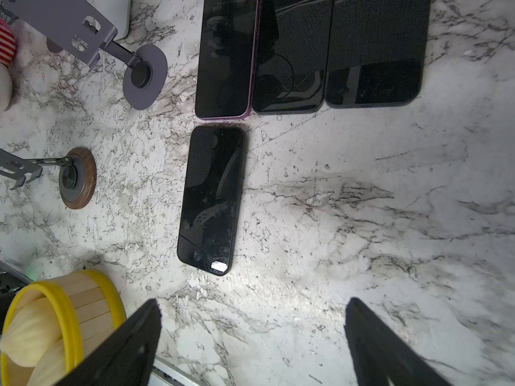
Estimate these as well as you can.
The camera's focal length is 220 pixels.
- the black phone near (211, 197) end-to-end length: 14.5 cm
